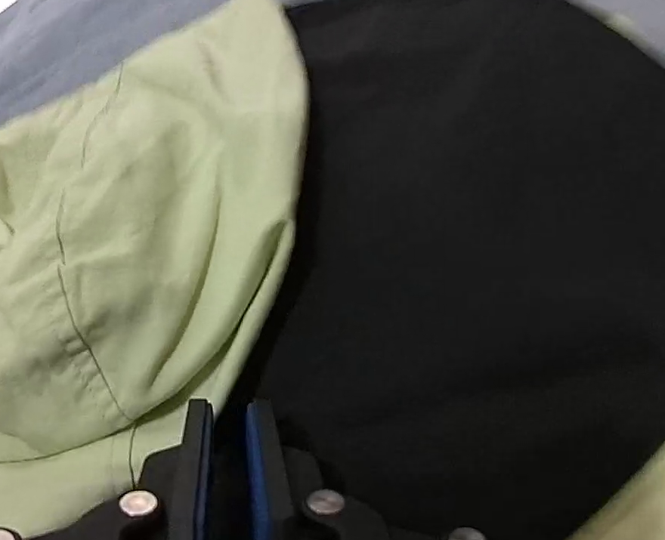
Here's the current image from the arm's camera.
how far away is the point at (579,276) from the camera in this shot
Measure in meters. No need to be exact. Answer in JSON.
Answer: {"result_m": 0.13}
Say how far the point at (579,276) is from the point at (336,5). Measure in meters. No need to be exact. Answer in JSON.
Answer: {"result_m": 0.21}
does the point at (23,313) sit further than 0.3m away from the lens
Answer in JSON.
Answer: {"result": false}
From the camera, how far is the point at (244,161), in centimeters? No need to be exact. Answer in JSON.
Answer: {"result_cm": 16}
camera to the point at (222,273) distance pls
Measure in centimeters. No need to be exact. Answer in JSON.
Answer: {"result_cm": 14}
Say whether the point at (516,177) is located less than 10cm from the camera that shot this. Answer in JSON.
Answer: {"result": false}
